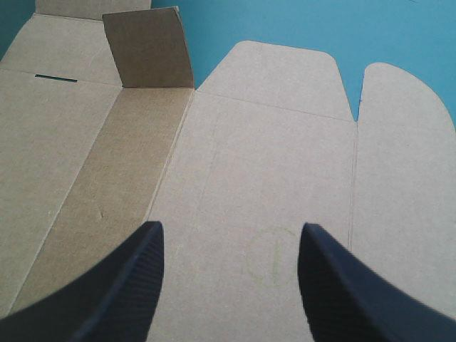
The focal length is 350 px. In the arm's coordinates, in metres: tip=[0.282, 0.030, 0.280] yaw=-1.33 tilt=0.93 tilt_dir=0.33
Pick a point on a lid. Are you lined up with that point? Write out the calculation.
Lid: pixel (271, 164)
Going straight down, the gripper lands at: (254, 322)
Offset right in the picture ≈ 0.022 m
Offset up in the picture ≈ 0.148 m
Picture right, in the arm's axes = (cos(yaw), sin(yaw)) = (cos(-1.33), sin(-1.33)) = (0.238, -0.971)
Picture up, in the arm's axes = (-sin(yaw), cos(yaw)) = (0.971, 0.238)
Move = offset right × picture right + offset up × picture up = 0.022 × (0.238, -0.971) + 0.148 × (0.971, 0.238) = (0.149, 0.014) m
Target = tip + move = (0.282, 0.030) + (0.149, 0.014) = (0.431, 0.044) m
Distance to move = √(0.149² + 0.014²) = 0.150 m
Lined up (within 0.02 m)? 0.150 ≥ 0.02, so no
